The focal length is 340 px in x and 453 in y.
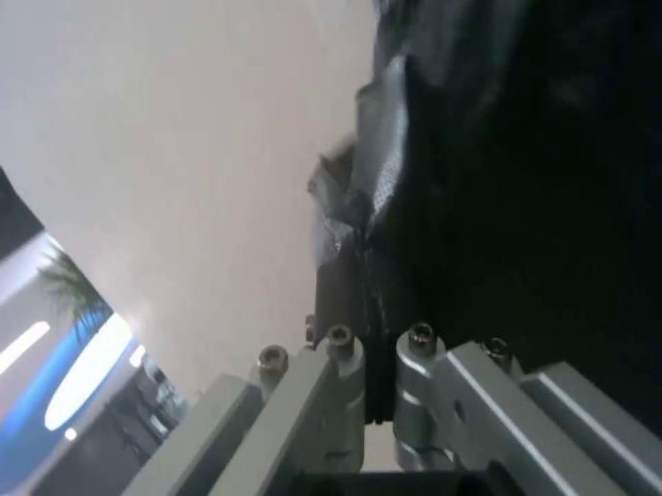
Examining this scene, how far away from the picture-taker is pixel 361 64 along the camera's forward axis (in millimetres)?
240

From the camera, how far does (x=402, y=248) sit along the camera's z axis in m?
0.14

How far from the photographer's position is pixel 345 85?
0.847ft
